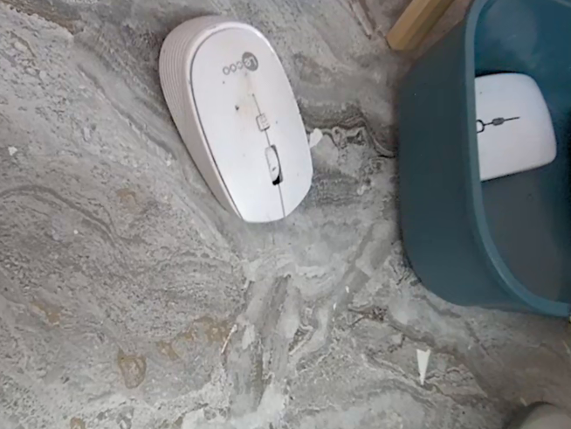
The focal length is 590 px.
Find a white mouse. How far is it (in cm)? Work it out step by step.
Location: (230, 97)
Opposite edges: (185, 141), (293, 93)
Apparent span = √((293 - 185)² + (141 - 93)²) = 118 px
Actual span ≈ 5.7 cm
Distance = focal length × actual span / apparent span = 590 × 5.7 / 118 = 28.5 cm
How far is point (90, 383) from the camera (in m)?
0.248
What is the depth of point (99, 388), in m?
0.249
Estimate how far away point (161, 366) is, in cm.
26.2
